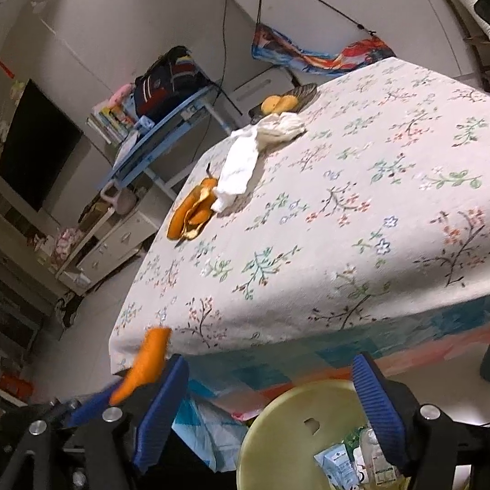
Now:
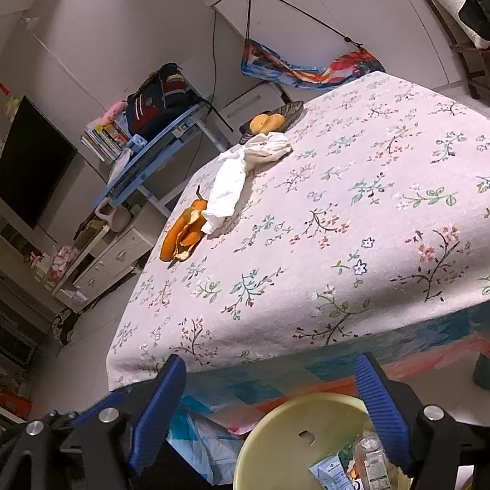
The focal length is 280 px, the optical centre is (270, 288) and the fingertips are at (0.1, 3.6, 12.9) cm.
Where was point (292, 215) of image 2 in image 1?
[308, 194]
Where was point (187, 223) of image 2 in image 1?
[196, 201]
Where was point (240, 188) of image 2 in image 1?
[252, 166]
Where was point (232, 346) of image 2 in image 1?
[243, 328]
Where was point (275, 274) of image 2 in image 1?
[291, 252]
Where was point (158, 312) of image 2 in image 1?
[164, 292]
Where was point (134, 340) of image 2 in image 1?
[138, 320]
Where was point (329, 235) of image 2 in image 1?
[349, 213]
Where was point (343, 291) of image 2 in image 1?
[364, 271]
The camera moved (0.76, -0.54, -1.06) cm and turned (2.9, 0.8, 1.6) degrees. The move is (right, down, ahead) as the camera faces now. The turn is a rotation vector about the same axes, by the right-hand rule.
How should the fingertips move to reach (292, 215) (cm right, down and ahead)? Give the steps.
In image 1: (308, 194)
Lens distortion: small
Corrected for the turn = (308, 194) rotated by (-2.9, -0.8, -1.6) degrees = (301, 209)
Parallax in x = 301 - 292 = 9 px, too small to triangulate
Depth by eye: about 24.9 cm
Right of the camera = (x - centre x) * depth / focal length = (292 - 270) * 24.9 / 280 = 2.0 cm
Down from the camera = (y - centre y) * depth / focal length = (215 - 288) * 24.9 / 280 = -6.5 cm
From the fingertips = (right, down, depth) - fingertips = (2.0, -6.5, 24.9) - (0.1, 3.6, 12.9) = (1.9, -10.1, 12.0) cm
Between the fingers? no
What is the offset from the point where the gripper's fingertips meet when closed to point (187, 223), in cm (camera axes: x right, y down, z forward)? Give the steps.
In image 1: (196, 201)
Lens distortion: small
Corrected for the turn = (196, 201) rotated by (-2.9, -0.8, -1.6) degrees = (191, 218)
Parallax in y = 218 - 223 = -5 px, too small to triangulate
Depth by eye: about 33.1 cm
Right of the camera: about -10.4 cm
Down from the camera: about -8.1 cm
From the fingertips = (right, down, depth) - fingertips = (-10.4, -8.1, 33.1) - (0.1, 3.6, 12.9) = (-10.5, -11.7, 20.2) cm
Between the fingers? no
